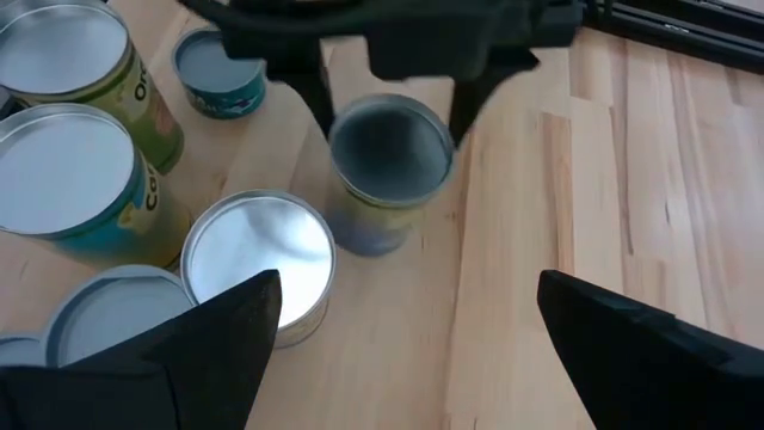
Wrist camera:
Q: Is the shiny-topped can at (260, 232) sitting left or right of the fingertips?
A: left
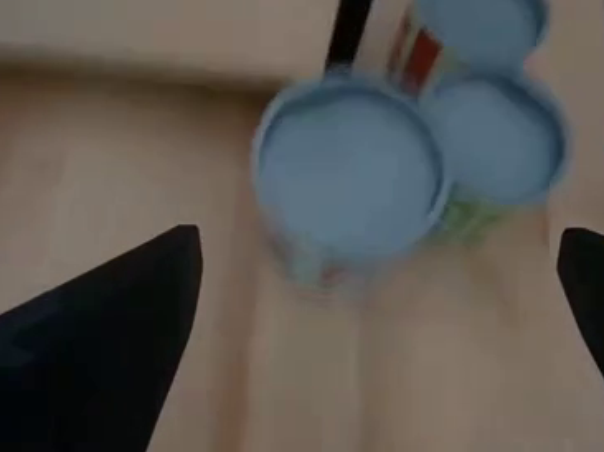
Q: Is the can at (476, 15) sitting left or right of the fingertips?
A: right
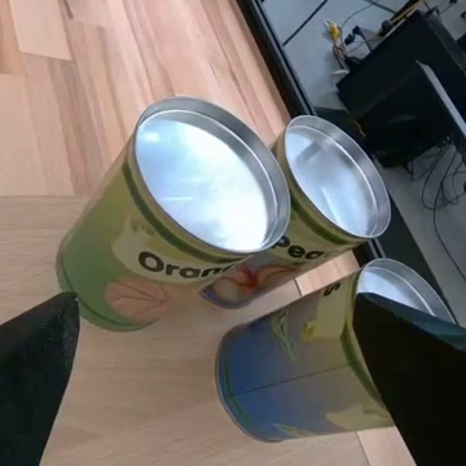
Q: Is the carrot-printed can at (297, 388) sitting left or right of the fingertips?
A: right
